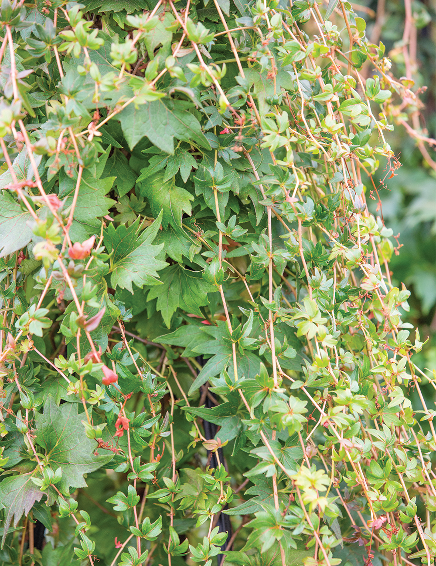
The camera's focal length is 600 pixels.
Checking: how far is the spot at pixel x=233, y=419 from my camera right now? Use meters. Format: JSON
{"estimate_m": 0.538}
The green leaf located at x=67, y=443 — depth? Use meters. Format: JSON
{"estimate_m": 0.531}
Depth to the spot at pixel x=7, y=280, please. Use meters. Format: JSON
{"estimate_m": 0.548}
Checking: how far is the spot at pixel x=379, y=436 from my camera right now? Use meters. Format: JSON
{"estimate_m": 0.532}
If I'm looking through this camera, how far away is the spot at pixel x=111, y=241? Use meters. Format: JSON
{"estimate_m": 0.524}
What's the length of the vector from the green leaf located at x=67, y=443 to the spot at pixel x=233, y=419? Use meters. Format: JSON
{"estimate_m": 0.150}
